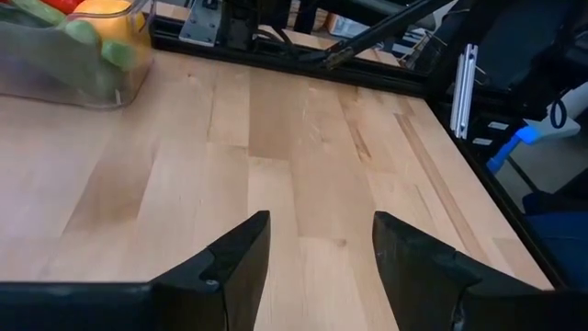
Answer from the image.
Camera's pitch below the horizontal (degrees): 43
